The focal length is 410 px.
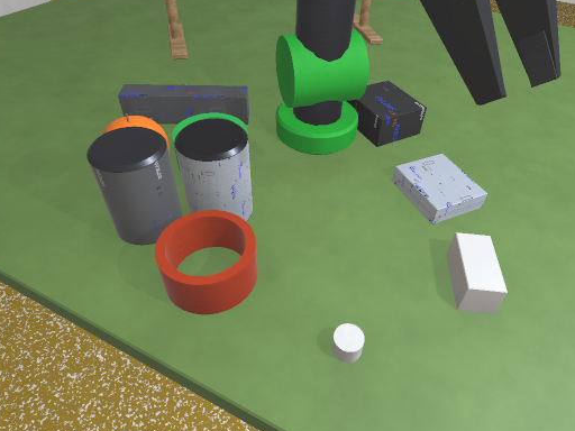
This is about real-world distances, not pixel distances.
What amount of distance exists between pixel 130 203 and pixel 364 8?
719mm

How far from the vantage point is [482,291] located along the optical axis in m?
0.381

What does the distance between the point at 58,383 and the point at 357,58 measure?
1183 millimetres

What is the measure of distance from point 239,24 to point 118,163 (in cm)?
67.0

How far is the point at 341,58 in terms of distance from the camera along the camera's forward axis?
51.5cm

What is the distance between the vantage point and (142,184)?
15.97 inches

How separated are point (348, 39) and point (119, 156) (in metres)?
0.306

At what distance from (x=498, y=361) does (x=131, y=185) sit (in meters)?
0.377

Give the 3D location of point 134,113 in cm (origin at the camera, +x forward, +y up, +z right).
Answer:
(62.5, 15.2, -22.7)

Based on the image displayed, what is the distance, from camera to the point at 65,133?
61.7 cm

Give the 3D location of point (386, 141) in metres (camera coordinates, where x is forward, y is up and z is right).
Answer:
(0.605, 0.110, 0.148)

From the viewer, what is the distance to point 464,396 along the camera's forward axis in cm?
34.9

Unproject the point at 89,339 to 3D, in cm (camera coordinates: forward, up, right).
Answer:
(128.4, -36.8, -58.9)

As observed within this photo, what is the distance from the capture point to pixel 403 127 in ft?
1.974

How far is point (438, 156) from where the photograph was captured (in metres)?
0.547

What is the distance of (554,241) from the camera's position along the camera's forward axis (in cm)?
47.4

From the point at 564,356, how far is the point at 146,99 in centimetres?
59.7

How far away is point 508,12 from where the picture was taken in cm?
25.0
